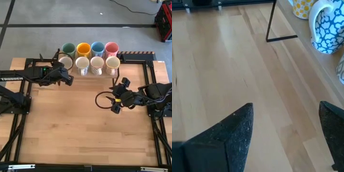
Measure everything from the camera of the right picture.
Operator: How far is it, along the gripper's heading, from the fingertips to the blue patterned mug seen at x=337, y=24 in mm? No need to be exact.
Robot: 171 millimeters.
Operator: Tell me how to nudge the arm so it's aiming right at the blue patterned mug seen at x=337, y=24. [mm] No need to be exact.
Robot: Right by 97 millimeters and up by 63 millimeters.
